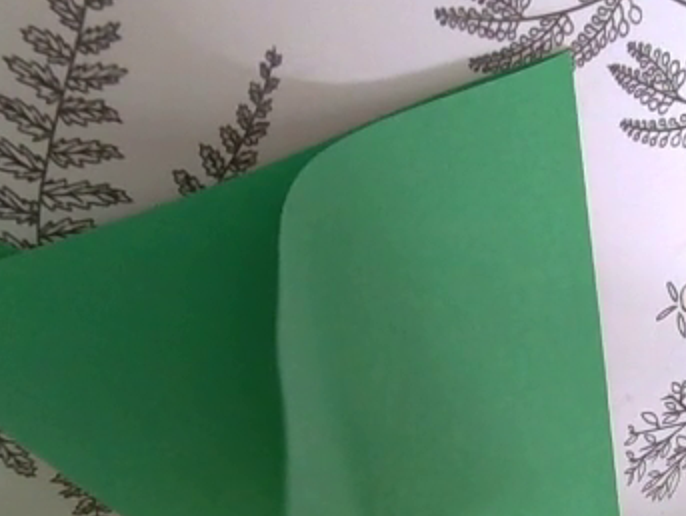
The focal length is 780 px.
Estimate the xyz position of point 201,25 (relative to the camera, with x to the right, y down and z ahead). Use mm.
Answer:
(-14, -23, 81)

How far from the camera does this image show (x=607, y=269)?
11.2 centimetres

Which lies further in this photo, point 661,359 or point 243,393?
point 661,359

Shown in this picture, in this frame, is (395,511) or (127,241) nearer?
(127,241)

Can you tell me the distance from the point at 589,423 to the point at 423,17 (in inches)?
2.64

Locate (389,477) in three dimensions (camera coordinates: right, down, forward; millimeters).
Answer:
(6, 30, 103)

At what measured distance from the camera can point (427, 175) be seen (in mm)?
94

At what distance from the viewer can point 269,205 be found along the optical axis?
0.286 feet

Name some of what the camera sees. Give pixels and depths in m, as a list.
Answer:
- green paper [453,295]: 0.101 m

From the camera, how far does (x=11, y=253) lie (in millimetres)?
80

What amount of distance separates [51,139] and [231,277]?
0.076 ft

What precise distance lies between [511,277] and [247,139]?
4.0 centimetres

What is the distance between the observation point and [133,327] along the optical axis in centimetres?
8.5

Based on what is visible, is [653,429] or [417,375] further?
[653,429]

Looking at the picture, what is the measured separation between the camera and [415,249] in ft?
0.315

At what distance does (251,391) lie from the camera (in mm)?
92

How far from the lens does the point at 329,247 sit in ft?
0.300
